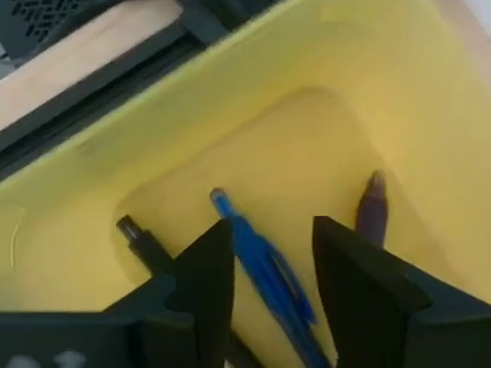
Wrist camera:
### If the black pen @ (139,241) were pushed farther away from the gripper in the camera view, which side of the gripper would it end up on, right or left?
left

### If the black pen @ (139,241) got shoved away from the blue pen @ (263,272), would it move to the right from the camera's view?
no

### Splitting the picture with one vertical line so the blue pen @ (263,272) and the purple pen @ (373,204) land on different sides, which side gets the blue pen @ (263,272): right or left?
left

